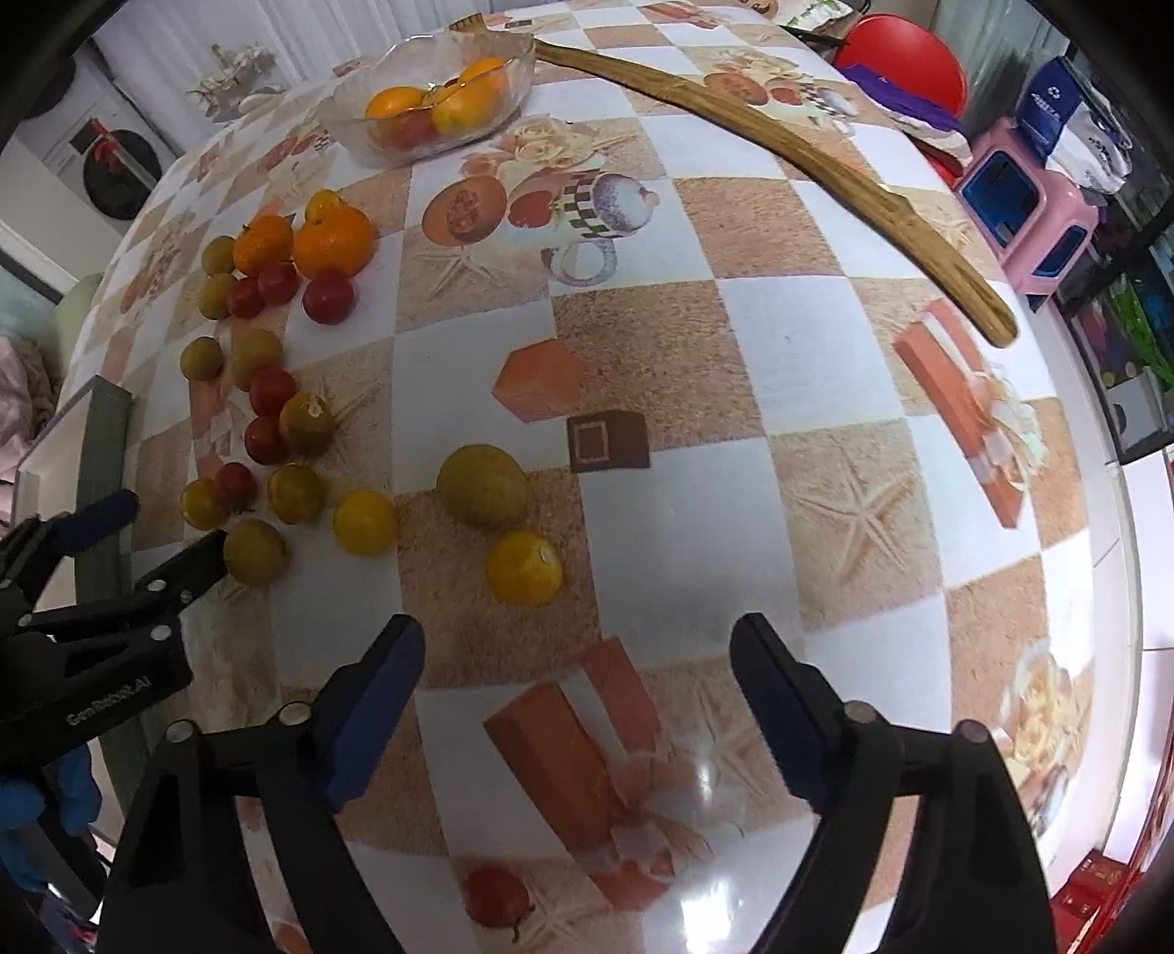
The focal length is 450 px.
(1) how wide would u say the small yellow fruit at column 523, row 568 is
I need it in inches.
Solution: around 0.9 in
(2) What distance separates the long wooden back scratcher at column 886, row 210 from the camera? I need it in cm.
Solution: around 14.2 cm
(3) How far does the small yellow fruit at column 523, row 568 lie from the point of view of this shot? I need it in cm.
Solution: around 12.4 cm
